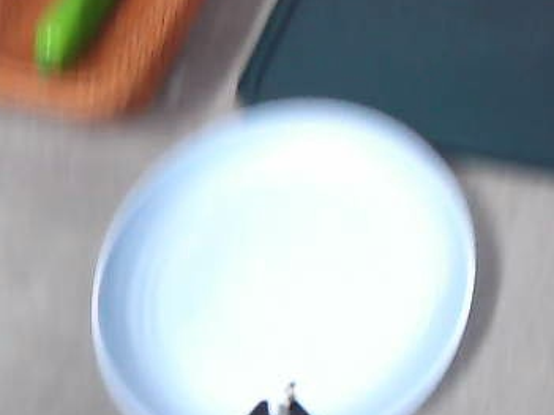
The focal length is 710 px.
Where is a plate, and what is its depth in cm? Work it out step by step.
Position in the image: (294, 248)
Opposite edges: (93, 292), (474, 265)
Apparent size = √((474 − 93)² + (292 − 265)²) = 382 px
Real size ≈ 20.4 cm
Distance from the camera = focal length × real size / apparent size = 710 × 20.4 / 382 = 37.9 cm
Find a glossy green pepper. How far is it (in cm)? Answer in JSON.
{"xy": [70, 22], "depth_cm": 45.6}
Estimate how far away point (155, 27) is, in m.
0.399
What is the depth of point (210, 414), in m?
0.364
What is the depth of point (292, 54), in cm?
43.9
